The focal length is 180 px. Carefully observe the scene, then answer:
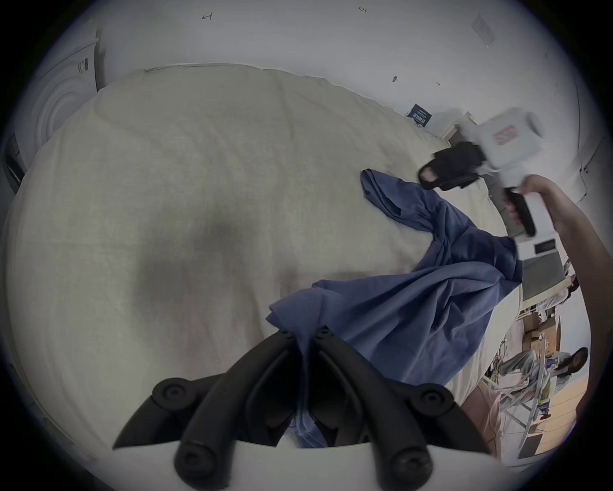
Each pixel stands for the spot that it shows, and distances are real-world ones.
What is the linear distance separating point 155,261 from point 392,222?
279 millimetres

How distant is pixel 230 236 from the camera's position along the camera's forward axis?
15.2 cm

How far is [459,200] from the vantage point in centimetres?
40.8

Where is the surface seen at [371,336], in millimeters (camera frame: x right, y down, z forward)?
(60, 84, 149)

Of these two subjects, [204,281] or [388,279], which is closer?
[204,281]

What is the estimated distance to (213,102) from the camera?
0.240 metres

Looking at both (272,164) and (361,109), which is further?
(361,109)

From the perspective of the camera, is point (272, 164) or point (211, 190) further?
point (272, 164)

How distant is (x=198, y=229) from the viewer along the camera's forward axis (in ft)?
0.472

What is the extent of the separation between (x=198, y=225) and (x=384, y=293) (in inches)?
7.57

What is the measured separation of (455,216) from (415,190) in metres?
0.098

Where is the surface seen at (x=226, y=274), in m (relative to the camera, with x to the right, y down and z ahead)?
(-0.066, 0.023, 0.138)

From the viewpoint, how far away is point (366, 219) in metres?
0.218

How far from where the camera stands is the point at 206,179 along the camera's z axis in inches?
6.57

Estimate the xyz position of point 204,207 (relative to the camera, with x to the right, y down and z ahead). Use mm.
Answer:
(-98, -37, 154)

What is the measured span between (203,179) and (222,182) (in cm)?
2.3

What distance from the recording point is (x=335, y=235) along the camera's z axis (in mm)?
190

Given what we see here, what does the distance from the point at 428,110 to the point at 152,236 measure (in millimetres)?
1424

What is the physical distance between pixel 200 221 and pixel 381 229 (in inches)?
8.12

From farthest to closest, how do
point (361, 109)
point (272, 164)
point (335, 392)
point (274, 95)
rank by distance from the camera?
point (361, 109) → point (274, 95) → point (272, 164) → point (335, 392)

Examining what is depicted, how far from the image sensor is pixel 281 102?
0.307 metres

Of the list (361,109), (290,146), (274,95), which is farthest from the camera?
(361,109)

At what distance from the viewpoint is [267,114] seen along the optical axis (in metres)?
0.262
